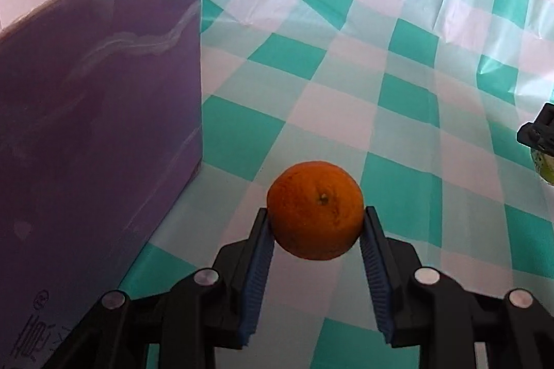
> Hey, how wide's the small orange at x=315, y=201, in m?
0.034m
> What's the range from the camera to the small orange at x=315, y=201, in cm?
10.4cm
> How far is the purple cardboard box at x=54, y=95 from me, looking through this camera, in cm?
5.0cm
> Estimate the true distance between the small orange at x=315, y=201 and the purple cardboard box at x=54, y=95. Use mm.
83mm
